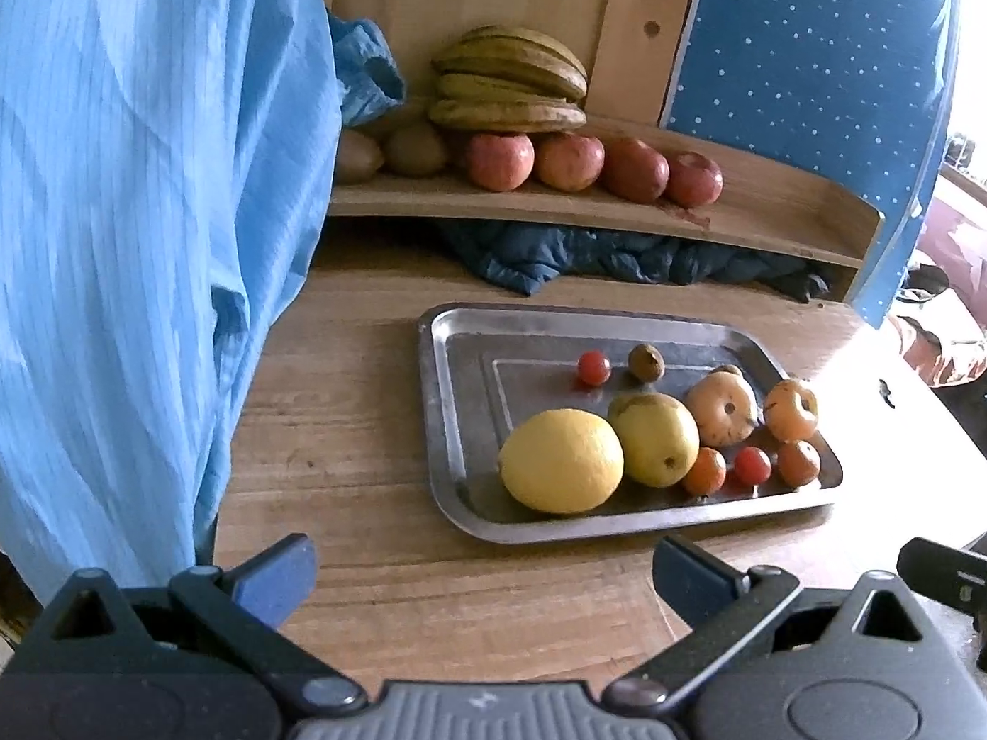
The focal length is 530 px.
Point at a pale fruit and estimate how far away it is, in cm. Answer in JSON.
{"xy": [560, 462], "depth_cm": 25.0}
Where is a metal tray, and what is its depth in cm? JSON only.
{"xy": [498, 366], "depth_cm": 36.8}
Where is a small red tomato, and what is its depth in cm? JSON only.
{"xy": [592, 363], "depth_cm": 35.7}
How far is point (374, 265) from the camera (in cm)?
44.9
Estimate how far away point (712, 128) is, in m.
0.51
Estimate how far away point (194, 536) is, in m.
0.23
